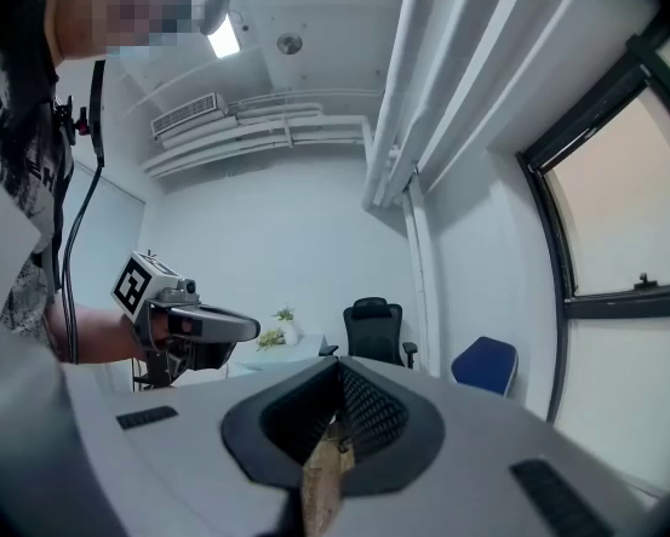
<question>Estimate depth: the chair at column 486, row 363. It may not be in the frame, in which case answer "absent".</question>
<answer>That's 0.61m.</answer>
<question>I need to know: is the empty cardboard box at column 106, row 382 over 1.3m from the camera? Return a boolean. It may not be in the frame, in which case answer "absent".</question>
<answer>absent</answer>
